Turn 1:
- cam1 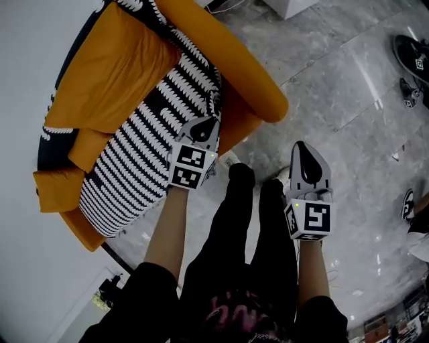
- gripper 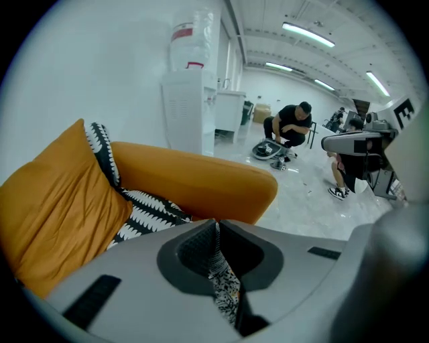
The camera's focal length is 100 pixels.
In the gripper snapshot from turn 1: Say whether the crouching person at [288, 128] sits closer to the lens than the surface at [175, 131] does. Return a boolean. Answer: false
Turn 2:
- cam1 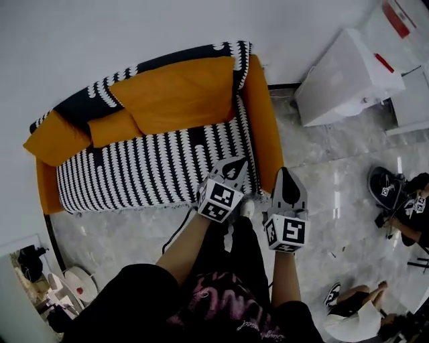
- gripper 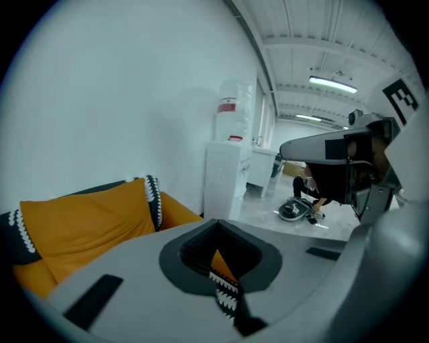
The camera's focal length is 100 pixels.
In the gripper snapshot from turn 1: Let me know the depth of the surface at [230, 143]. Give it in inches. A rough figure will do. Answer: ~64 inches
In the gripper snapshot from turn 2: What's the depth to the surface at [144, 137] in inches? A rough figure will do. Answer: ~17 inches
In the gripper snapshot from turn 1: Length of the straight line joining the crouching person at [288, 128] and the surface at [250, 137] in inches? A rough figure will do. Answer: ~32 inches
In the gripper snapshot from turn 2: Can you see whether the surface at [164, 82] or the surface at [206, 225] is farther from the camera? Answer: the surface at [164, 82]
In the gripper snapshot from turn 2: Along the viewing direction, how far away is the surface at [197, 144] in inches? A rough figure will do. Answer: ~29 inches
